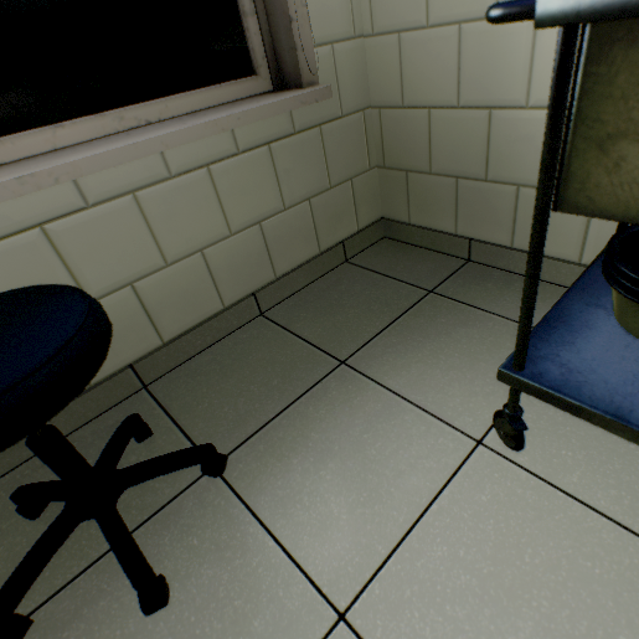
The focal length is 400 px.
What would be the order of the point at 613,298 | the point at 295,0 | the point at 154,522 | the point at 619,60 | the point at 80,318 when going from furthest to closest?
the point at 295,0
the point at 154,522
the point at 613,298
the point at 80,318
the point at 619,60

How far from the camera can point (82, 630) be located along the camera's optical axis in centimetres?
85

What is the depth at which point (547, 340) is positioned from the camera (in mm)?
859

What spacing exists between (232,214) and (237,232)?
2.8 inches

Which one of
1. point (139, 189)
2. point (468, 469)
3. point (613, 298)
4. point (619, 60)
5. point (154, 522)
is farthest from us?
point (139, 189)

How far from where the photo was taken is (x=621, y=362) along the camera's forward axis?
770 millimetres

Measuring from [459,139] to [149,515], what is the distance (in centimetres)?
156

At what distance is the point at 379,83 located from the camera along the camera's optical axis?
62.6 inches

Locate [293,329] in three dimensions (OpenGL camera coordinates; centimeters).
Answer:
(-10, -4, -153)

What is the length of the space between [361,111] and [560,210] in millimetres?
1290

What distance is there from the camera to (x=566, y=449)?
930mm

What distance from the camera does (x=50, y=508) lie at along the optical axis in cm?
111

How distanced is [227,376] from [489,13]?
3.90ft

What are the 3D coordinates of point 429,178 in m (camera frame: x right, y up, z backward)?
(0.47, 0.60, -1.64)

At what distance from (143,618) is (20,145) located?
1.17 m

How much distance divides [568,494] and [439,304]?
0.78 meters

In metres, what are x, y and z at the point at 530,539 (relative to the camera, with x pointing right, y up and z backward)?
(0.44, -0.45, -0.80)

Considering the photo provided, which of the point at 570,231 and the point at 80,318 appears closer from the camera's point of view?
the point at 80,318

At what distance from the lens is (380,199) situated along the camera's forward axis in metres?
1.92

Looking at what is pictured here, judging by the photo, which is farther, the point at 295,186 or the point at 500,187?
the point at 295,186

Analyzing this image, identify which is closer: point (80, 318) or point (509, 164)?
point (80, 318)

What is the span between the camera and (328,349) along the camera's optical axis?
140cm

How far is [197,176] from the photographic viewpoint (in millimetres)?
1308
